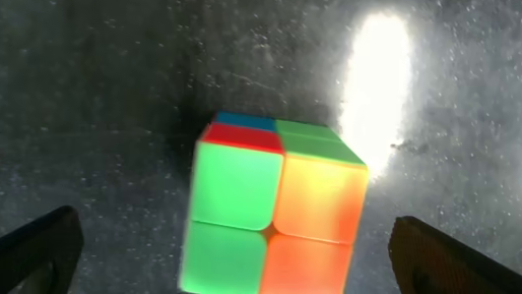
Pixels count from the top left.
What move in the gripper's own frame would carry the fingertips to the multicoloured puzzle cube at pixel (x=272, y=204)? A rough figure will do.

Right: 9 millimeters, up: 3 millimeters and forward: 2 millimeters.

